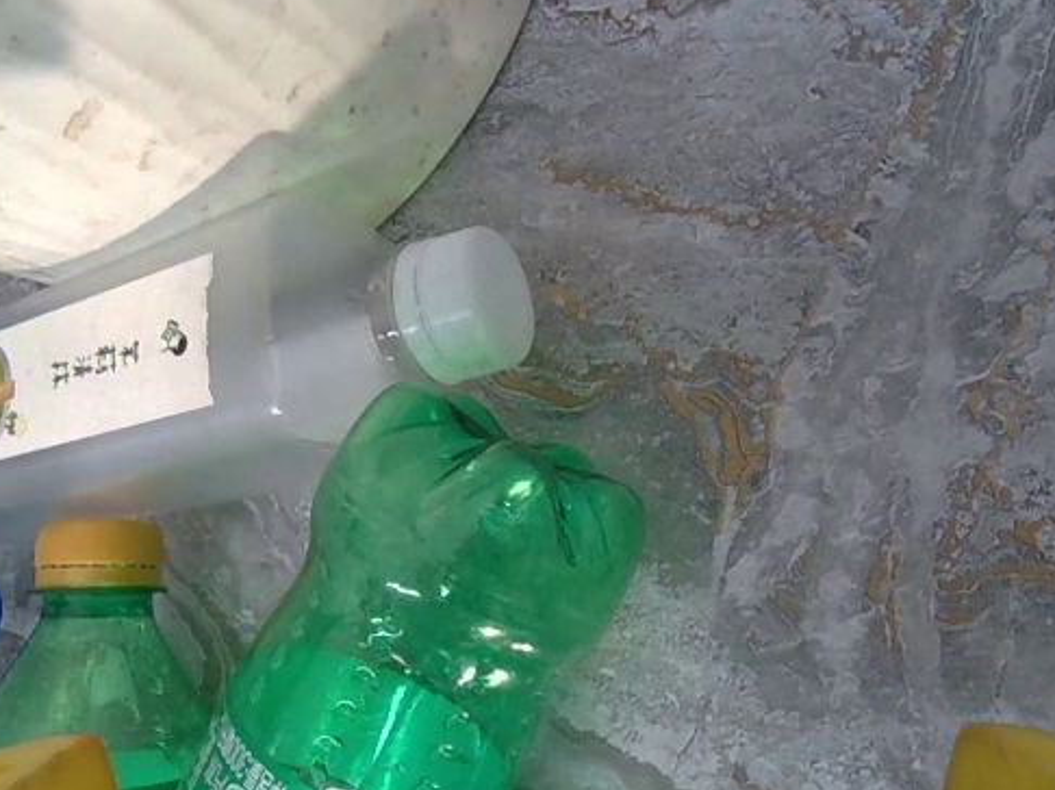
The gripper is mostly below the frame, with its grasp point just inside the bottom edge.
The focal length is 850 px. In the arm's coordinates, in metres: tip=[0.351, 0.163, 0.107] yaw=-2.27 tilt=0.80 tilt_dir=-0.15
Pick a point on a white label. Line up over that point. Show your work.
White label: at (109, 363)
Spot straight below the gripper: (743, 708)
Offset right in the image ≈ -0.118 m
Offset up in the image ≈ 0.076 m
Image right, in the arm's axes = (cos(yaw), sin(yaw)) = (cos(-2.27), sin(-2.27)) = (-0.644, -0.765)
Image up, in the arm's axes = (-sin(yaw), cos(yaw)) = (0.765, -0.644)
Move = offset right × image right + offset up × image up = -0.118 × (-0.644, -0.765) + 0.076 × (0.765, -0.644) = (0.134, 0.041) m
Target = tip + move = (0.351, 0.163) + (0.134, 0.041) = (0.485, 0.204) m
Distance to move = √(0.134² + 0.041²) = 0.140 m
Already lined up (within 0.02 m)? 0.140 ≥ 0.02, so no
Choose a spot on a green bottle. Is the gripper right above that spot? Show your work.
Green bottle: at (469, 561)
Spot straight below the gripper: (743, 708)
Offset right in the image ≈ -0.031 m
Offset up in the image ≈ 0.028 m
Image right, in the arm's axes = (cos(yaw), sin(yaw)) = (cos(-2.27), sin(-2.27)) = (-0.644, -0.765)
Image up, in the arm's axes = (-sin(yaw), cos(yaw)) = (0.765, -0.644)
Move = offset right × image right + offset up × image up = -0.031 × (-0.644, -0.765) + 0.028 × (0.765, -0.644) = (0.041, 0.006) m
Target = tip + move = (0.351, 0.163) + (0.041, 0.006) = (0.392, 0.169) m
Distance to move = √(0.041² + 0.006²) = 0.041 m
Lined up (within 0.02 m)? 0.041 ≥ 0.02, so no
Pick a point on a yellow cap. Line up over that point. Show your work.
Yellow cap: at (79, 554)
Spot straight below the gripper: (743, 708)
Offset right in the image ≈ -0.147 m
Offset up in the image ≈ 0.037 m
Image right, in the arm's axes = (cos(yaw), sin(yaw)) = (cos(-2.27), sin(-2.27)) = (-0.644, -0.765)
Image up, in the arm's axes = (-sin(yaw), cos(yaw)) = (0.765, -0.644)
Move = offset right × image right + offset up × image up = -0.147 × (-0.644, -0.765) + 0.037 × (0.765, -0.644) = (0.123, 0.089) m
Target = tip + move = (0.351, 0.163) + (0.123, 0.089) = (0.474, 0.252) m
Distance to move = √(0.123² + 0.089²) = 0.152 m
Already lined up (within 0.02 m)? 0.152 ≥ 0.02, so no
